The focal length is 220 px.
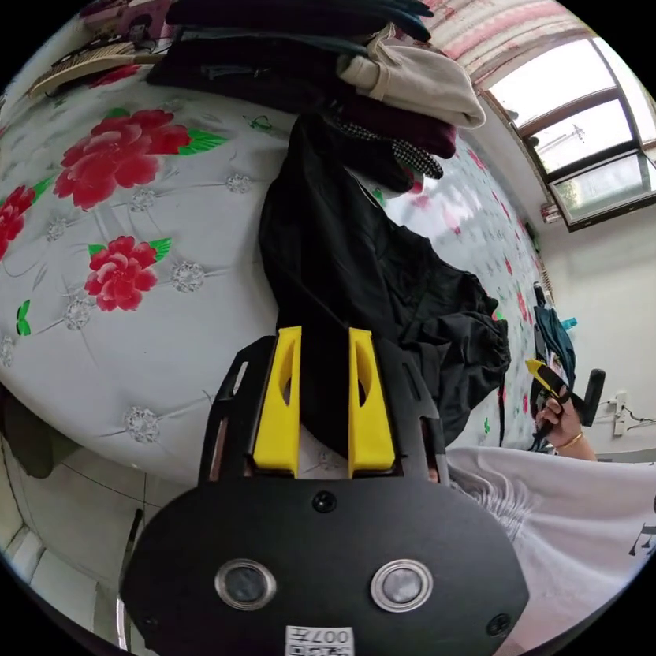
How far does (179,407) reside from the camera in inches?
6.45

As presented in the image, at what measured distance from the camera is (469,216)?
1.936 ft

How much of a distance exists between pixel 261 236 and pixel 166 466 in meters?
0.254

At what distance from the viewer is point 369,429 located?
70mm

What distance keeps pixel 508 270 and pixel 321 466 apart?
977 mm

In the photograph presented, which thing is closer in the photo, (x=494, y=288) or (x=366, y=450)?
(x=366, y=450)

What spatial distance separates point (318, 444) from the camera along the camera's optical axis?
0.222 m

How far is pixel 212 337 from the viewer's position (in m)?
0.193

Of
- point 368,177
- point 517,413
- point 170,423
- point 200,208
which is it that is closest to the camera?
point 170,423

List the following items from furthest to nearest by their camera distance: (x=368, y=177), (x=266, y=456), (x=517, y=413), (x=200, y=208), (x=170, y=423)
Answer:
(x=517, y=413), (x=368, y=177), (x=200, y=208), (x=170, y=423), (x=266, y=456)

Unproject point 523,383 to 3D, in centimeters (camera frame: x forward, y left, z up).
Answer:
(61.3, -72.8, -20.5)

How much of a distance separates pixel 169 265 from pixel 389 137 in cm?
47.8

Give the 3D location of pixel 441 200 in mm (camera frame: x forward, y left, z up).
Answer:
(497, -305, 345)

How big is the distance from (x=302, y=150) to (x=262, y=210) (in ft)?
0.379

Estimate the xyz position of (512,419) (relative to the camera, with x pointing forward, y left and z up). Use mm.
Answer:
(516, -585, -289)

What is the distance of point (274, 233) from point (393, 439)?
0.241 metres

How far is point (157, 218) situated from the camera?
0.591 feet

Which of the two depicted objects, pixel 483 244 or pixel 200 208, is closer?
pixel 200 208

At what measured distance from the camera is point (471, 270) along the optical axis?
1.616 ft

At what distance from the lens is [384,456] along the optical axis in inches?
2.41

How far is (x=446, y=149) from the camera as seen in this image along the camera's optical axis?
0.329 metres

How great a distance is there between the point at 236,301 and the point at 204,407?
0.348ft

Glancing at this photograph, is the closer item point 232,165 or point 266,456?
point 266,456
